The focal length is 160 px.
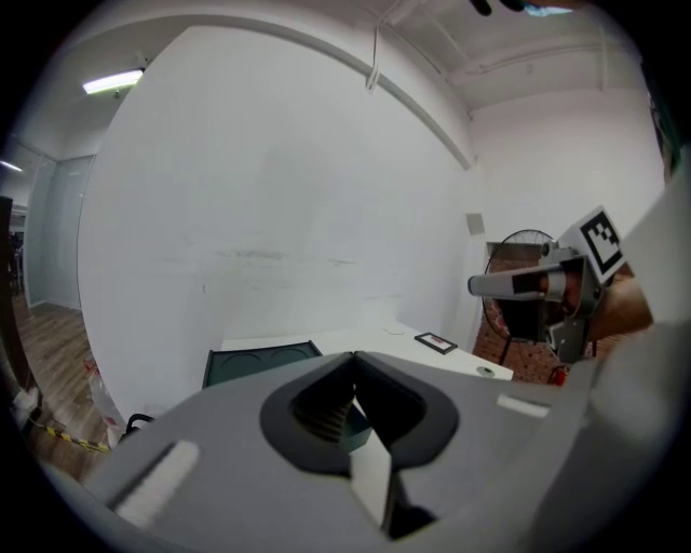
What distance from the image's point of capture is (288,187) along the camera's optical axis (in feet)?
1.553

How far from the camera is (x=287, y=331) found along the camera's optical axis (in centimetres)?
53.7

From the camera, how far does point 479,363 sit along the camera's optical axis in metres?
0.439

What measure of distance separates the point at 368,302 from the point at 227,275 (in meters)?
0.556

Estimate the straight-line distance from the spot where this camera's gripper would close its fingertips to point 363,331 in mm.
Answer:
601

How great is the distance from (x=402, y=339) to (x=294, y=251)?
0.537 metres

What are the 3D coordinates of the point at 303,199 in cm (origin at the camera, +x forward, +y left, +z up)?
(50.7, 14.7, 25.7)

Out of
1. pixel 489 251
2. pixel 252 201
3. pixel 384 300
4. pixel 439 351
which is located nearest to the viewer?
pixel 252 201

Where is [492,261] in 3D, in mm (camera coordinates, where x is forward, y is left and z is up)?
(1308, -1451, 137)

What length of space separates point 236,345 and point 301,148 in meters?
0.676

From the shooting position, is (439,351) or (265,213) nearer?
(265,213)

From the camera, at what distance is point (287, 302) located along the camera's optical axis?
52.7 cm

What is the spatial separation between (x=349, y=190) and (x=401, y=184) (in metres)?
0.330

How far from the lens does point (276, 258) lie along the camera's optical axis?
491mm

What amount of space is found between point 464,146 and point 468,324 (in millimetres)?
1685

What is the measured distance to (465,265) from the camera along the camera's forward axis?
133.9 cm

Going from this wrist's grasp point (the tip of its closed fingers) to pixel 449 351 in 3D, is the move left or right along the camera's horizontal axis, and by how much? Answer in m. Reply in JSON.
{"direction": "right", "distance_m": 0.378}

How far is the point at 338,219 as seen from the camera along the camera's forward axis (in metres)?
0.587

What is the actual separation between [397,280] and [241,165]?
800 mm

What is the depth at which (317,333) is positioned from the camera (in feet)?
1.977

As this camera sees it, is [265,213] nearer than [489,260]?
Yes

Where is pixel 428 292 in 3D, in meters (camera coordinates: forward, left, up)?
(0.993, -0.523, -0.108)

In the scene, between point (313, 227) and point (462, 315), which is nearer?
point (313, 227)

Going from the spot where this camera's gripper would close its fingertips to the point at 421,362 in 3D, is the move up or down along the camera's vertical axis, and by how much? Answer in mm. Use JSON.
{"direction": "down", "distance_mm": 229}

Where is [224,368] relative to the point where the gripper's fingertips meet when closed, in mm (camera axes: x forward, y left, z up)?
(126, 238, -121)

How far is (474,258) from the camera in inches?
51.25

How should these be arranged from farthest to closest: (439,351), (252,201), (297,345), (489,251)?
(489,251), (439,351), (252,201), (297,345)
